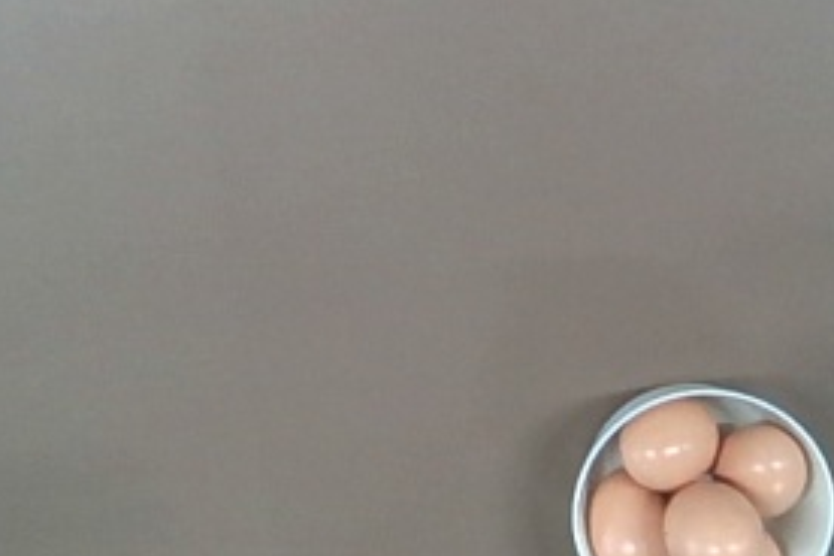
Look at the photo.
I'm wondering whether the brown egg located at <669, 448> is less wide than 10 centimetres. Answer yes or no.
yes

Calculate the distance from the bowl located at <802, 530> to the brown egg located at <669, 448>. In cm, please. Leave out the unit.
8.0

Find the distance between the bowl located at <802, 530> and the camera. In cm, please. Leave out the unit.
53.8

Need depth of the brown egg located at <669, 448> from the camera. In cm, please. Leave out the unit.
52.1

